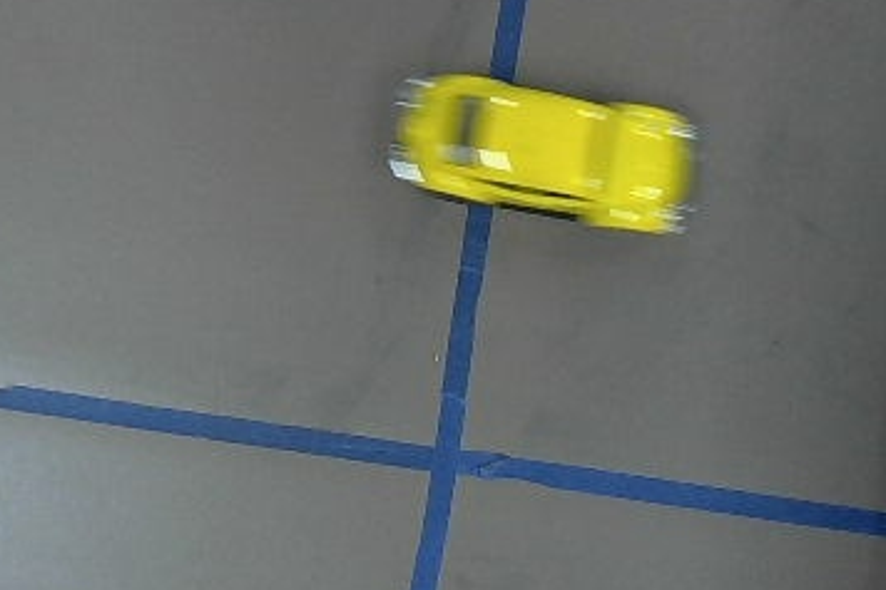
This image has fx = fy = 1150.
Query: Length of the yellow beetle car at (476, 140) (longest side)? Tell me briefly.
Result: 4.6 in or so.
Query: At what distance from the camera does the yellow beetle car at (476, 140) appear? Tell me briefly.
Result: 17.3 in or so.
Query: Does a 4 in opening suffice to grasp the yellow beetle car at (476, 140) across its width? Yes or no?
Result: Yes
